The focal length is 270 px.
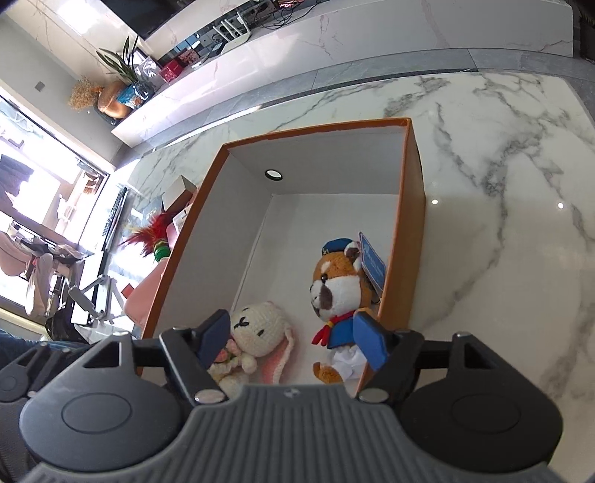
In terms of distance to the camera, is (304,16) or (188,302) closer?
(188,302)

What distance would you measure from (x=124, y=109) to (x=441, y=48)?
2342 millimetres

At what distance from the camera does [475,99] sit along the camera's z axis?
29.8cm

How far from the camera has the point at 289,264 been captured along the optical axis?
0.335m

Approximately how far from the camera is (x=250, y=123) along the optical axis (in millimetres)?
520

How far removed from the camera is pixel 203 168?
0.531 meters

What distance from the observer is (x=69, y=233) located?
230.0 cm

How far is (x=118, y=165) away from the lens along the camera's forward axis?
230.7 cm

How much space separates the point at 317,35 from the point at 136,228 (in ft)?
3.716

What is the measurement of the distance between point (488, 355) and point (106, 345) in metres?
0.120

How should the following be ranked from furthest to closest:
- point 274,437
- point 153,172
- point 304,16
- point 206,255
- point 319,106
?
point 304,16, point 153,172, point 319,106, point 206,255, point 274,437

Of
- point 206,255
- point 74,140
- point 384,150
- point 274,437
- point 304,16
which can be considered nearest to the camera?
point 274,437

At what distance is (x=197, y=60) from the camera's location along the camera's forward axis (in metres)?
1.407

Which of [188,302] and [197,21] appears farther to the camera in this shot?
[197,21]

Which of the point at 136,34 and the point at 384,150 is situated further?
the point at 136,34

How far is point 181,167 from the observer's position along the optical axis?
1.925 ft

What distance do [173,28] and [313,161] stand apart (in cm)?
171.5

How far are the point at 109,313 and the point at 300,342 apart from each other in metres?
0.455

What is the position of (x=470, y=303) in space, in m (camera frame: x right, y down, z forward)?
(0.175, 0.051, 0.232)

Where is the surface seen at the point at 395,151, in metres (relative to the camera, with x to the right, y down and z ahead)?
(0.101, -0.096, 0.248)

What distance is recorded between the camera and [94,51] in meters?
1.305

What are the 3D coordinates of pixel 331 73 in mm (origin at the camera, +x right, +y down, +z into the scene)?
(191, -856, 1153)

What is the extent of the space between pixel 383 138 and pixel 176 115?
1928 mm
